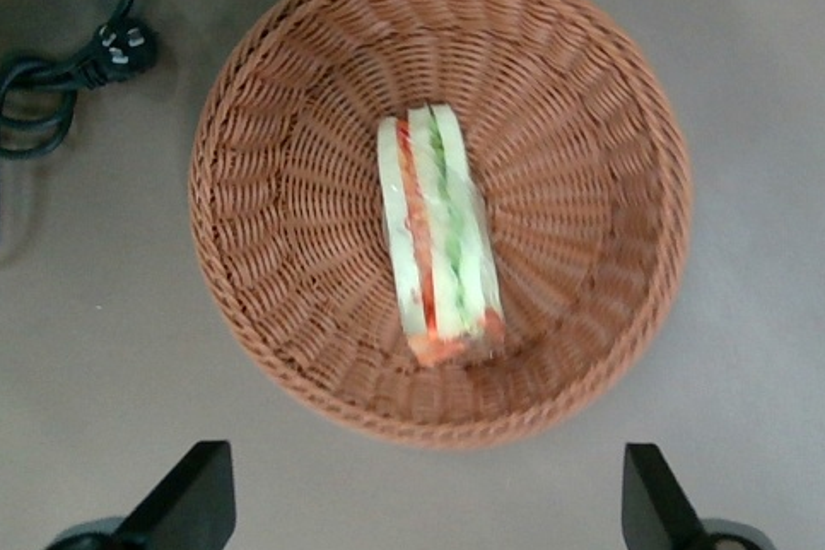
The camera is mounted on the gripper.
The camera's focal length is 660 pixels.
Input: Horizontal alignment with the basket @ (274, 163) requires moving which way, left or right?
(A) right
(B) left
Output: B
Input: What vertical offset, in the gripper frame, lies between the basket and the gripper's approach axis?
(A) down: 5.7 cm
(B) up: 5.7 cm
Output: B
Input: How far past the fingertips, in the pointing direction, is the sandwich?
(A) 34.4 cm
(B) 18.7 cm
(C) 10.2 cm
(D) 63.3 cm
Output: B
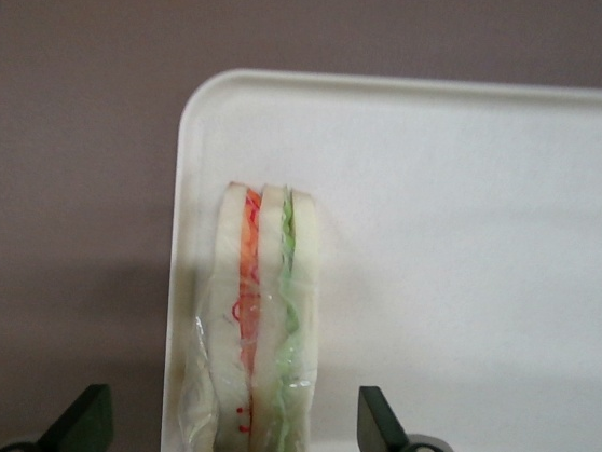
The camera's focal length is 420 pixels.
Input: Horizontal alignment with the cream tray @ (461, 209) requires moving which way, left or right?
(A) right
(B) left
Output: A
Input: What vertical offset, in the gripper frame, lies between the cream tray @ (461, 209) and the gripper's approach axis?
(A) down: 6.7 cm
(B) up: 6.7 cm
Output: B
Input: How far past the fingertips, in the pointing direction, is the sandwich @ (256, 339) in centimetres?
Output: 2.6 cm
